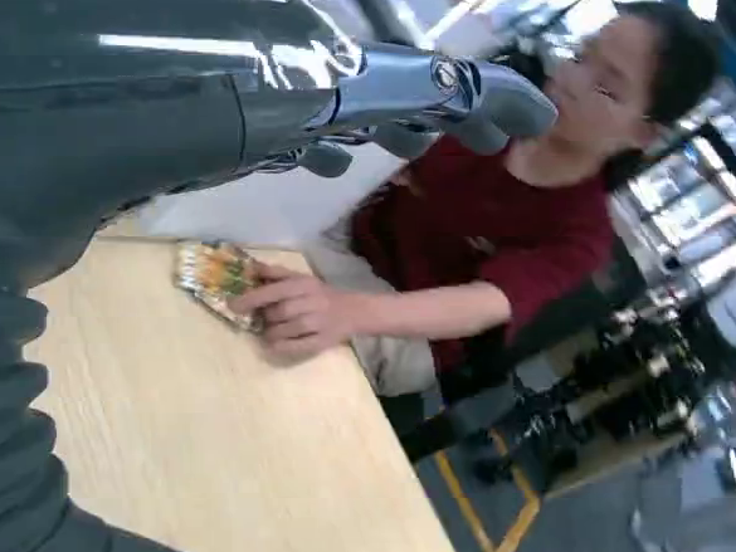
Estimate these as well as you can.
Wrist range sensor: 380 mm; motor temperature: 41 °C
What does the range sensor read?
380 mm
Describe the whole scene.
A dark grey robotic hand reaches in from the left over a light wooden table, and the view is tilted and blurry. A person in a dark red shirt and light trousers sits beside the table with one hand on a small multicoloured packet. Behind them is a cluttered indoor space with bright lights and yellow lines on the floor.
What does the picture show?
A person in a dark red shirt has a hand on a small colourful packet on a light wooden table, with a dark robotic hand in the foreground.
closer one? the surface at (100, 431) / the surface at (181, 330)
surface at (100, 431)
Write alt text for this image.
A robotic hand above a wooden table as a seated person touches a colourful packet.
